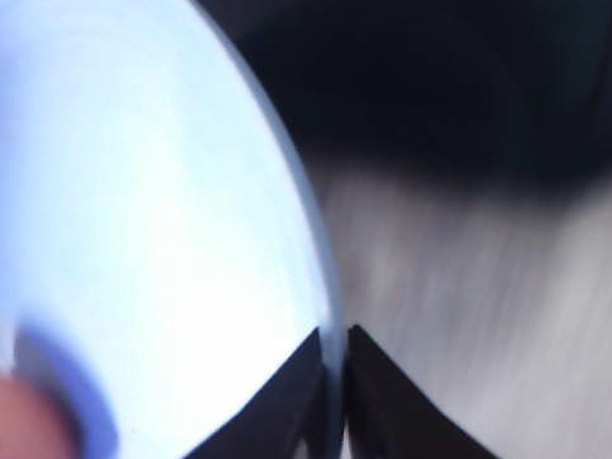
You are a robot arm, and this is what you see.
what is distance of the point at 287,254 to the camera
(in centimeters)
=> 13.0 cm
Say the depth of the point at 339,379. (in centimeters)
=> 10.6 cm
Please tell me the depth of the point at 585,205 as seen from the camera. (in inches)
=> 5.6 in
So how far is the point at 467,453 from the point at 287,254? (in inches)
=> 2.5 in
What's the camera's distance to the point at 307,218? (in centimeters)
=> 9.7 cm
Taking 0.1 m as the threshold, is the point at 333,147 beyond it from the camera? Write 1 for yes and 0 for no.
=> 1
